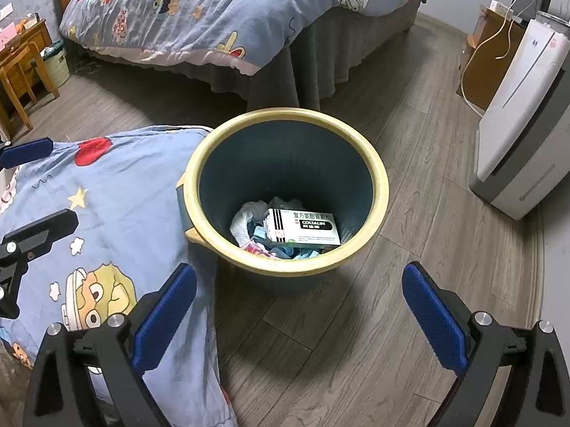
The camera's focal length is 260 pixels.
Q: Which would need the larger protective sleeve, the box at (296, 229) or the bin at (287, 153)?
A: The bin
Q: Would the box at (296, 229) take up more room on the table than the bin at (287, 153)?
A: No
